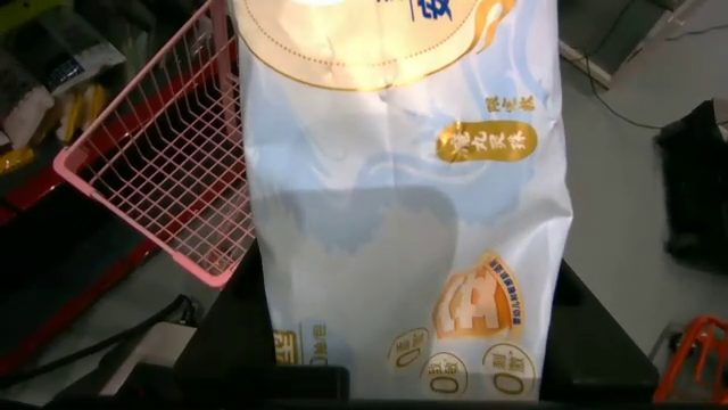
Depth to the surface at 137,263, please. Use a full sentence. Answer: In this image, the depth of the surface at 137,263 is roughly 1107 millimeters.
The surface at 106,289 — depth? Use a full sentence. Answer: The picture puts the surface at 106,289 at a depth of 1090 millimeters.
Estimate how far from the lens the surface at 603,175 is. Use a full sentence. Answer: The camera is separated from the surface at 603,175 by 1358 millimeters.
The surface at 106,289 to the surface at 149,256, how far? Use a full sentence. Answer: The estimated distance from the surface at 149,256 to the surface at 106,289 is 145 millimeters.
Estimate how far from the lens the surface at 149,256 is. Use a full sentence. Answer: The estimated depth of the surface at 149,256 from the camera is 1140 millimeters.
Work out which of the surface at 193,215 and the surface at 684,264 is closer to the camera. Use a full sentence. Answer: In the comparison between the surface at 193,215 and the surface at 684,264, the closer to the camera is the surface at 193,215.
